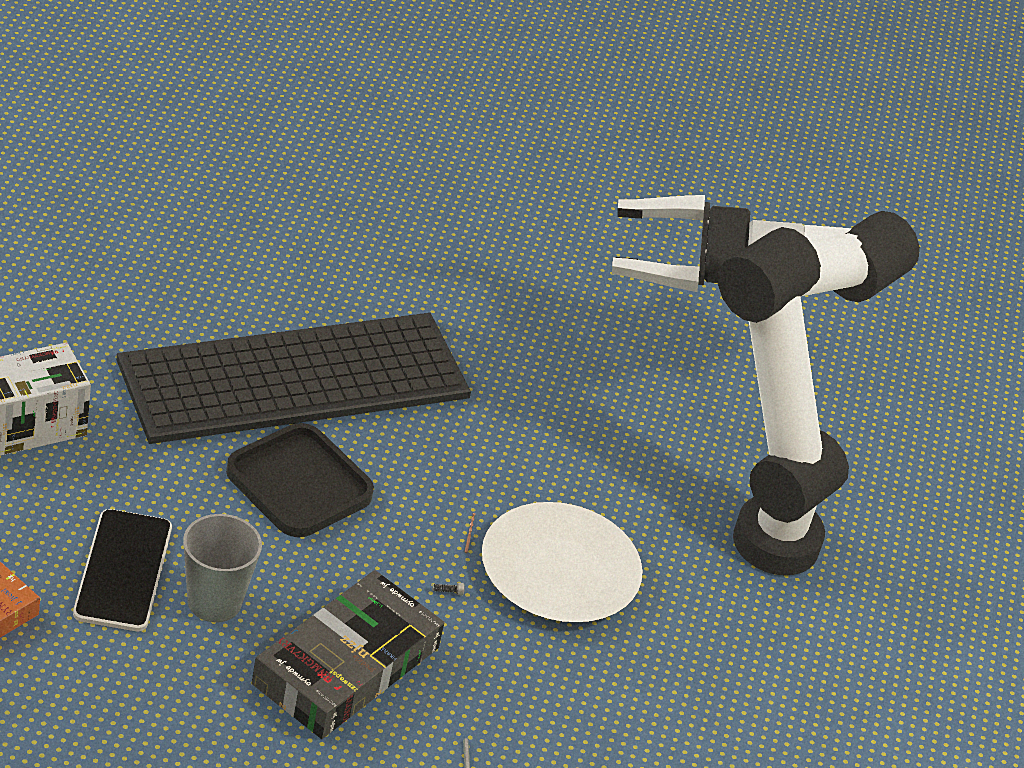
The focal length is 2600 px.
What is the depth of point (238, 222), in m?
2.971
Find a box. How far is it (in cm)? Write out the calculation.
Pixel: (347, 653)
Endpoints: (316, 612), (379, 693)
Span in the image = sqrt((379 - 316)^2 + (693 - 612)^2) = 103 px
Physical span ≈ 10.0 cm
Depth = focal length * physical span / span in the image = 2600 * 10.0 / 103 = 252.4 cm
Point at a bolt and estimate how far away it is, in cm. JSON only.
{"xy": [449, 588], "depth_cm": 259.9}
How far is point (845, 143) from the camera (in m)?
3.286
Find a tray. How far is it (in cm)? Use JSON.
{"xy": [299, 480], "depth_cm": 268.2}
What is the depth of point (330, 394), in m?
2.763
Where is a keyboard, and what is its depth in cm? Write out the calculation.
Pixel: (290, 377)
Endpoints: (131, 398), (451, 353)
Span in the image = sqrt((451 - 131)^2 + (398 - 353)^2) = 323 px
Physical span ≈ 35.9 cm
Depth = focal length * physical span / span in the image = 2600 * 35.9 / 323 = 289.0 cm
